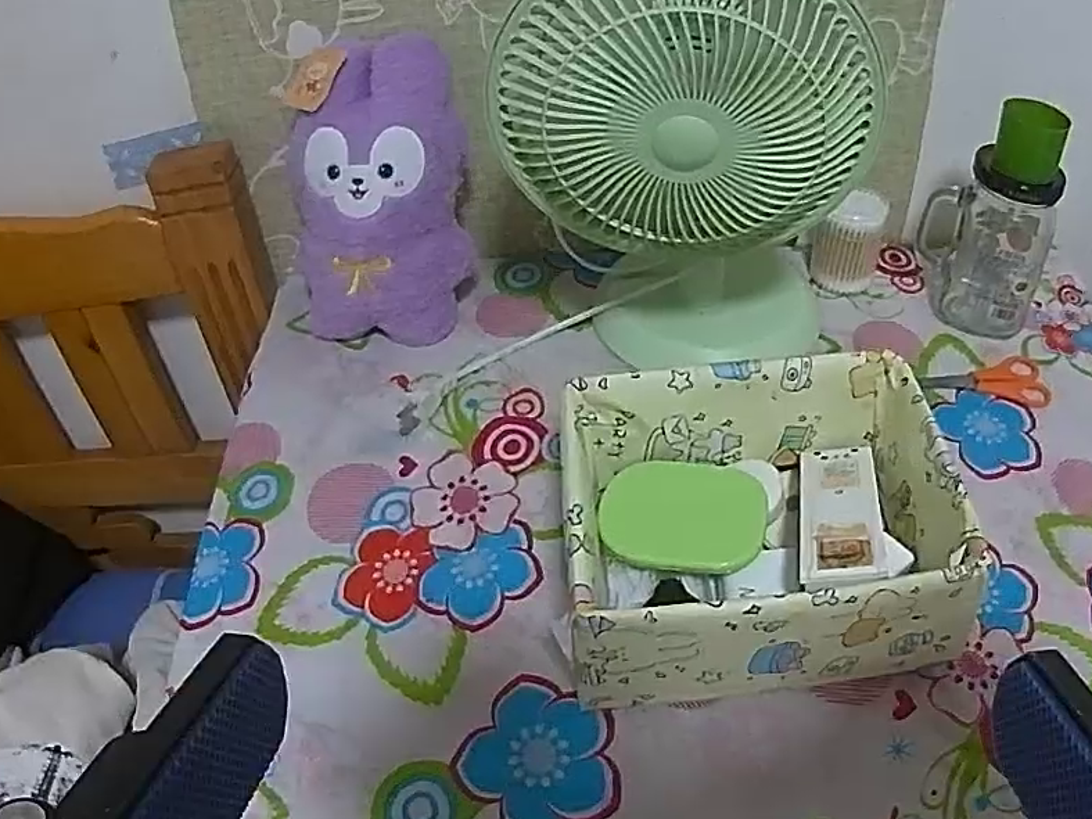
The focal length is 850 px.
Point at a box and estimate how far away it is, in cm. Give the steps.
Pixel: (775, 410)
Opposite edges: (756, 360), (787, 684)
Apparent span = sqrt((787 - 756)^2 + (684 - 360)^2) = 325 px
Real span: about 17.7 cm
Distance from the camera = focal length * real span / apparent span = 850 * 17.7 / 325 = 46.3 cm
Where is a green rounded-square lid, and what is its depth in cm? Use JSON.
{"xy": [667, 517], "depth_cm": 45.9}
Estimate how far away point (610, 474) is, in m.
0.504
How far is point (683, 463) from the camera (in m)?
0.486
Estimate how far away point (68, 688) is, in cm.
56.4
